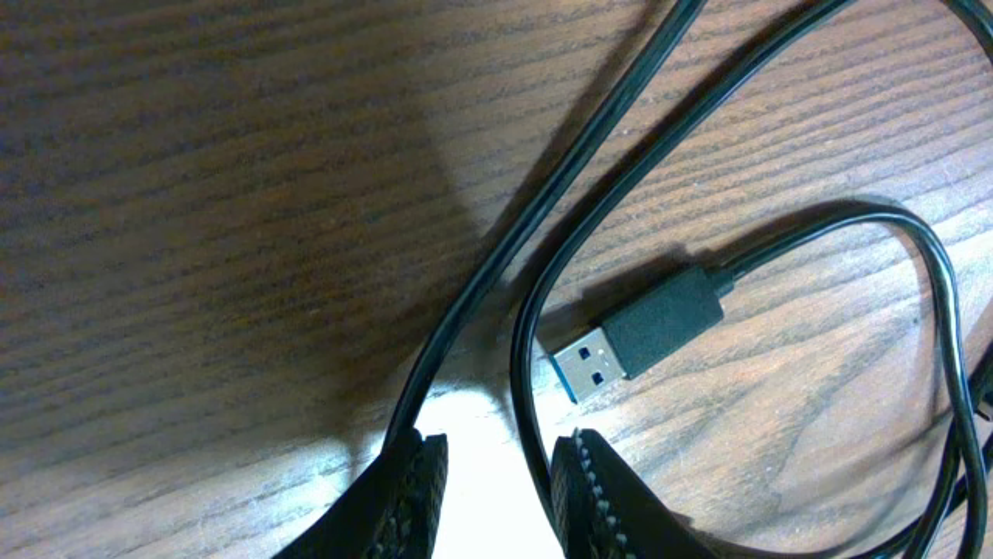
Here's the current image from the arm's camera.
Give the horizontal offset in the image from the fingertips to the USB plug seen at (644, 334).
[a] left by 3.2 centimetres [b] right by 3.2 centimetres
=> b
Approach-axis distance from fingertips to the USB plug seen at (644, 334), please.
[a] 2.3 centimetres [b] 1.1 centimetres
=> a
